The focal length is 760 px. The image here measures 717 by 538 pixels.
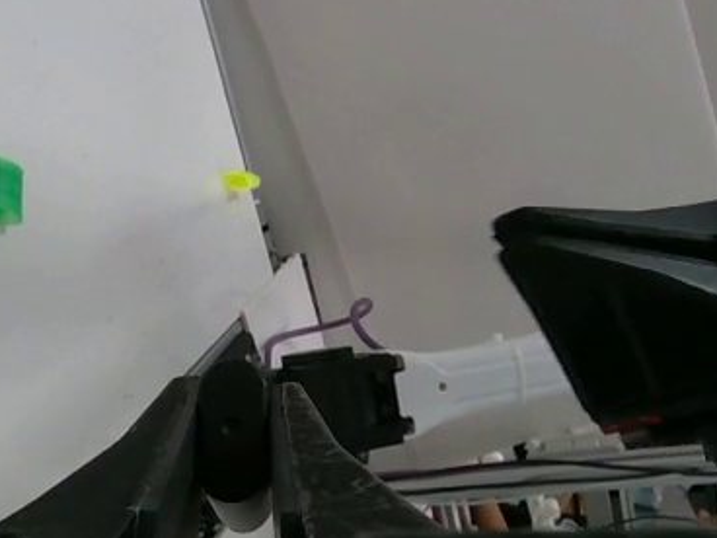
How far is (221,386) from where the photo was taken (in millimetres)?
124

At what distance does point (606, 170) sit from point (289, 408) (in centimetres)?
76.8

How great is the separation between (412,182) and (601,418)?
1.966 ft

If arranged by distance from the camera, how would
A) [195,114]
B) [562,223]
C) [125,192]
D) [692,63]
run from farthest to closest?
[692,63], [195,114], [125,192], [562,223]

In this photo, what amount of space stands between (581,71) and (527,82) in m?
0.05

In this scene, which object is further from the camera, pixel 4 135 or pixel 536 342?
pixel 536 342

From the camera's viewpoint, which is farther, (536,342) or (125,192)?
(536,342)

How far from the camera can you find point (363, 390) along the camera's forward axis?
21.30 inches

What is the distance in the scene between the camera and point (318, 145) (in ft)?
2.78

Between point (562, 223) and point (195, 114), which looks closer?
point (562, 223)

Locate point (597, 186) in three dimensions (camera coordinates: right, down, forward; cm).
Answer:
(24.6, -8.5, 83.7)

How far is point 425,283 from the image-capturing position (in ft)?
2.89

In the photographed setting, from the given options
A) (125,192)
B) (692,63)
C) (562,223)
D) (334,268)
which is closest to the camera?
(562,223)

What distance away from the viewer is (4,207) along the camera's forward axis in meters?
0.39

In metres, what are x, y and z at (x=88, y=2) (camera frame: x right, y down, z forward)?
(-0.193, -0.190, 0.533)

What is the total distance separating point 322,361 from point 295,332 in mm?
263

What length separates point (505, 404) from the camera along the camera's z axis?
0.58 metres

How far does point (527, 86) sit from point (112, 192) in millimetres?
469

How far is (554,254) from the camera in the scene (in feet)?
0.75

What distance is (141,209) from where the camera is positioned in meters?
0.56

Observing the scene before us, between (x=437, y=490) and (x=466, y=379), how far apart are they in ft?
1.18

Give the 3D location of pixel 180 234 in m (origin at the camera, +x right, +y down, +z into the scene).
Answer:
(-0.145, -0.027, 0.610)

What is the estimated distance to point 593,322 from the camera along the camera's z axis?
248mm
